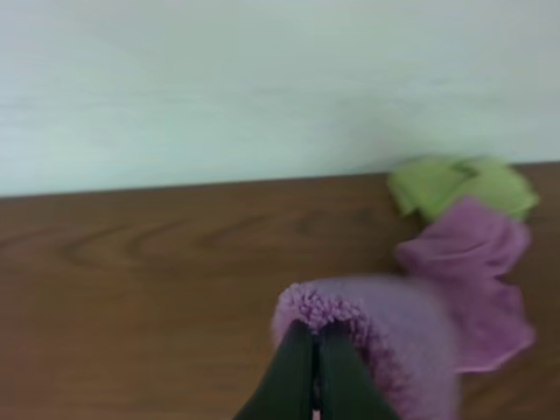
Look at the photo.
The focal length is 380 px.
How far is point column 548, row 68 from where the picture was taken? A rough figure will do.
45 cm
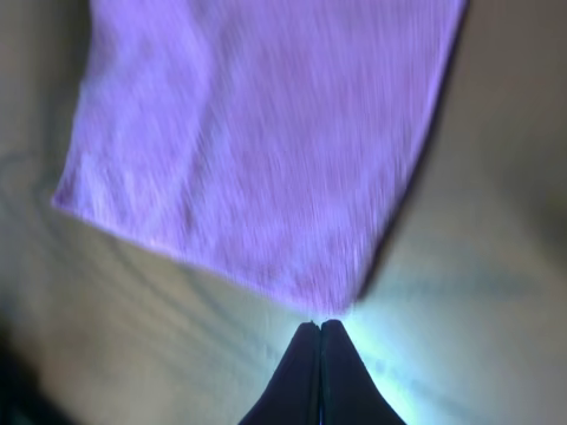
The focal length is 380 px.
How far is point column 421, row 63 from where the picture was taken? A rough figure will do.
17 cm
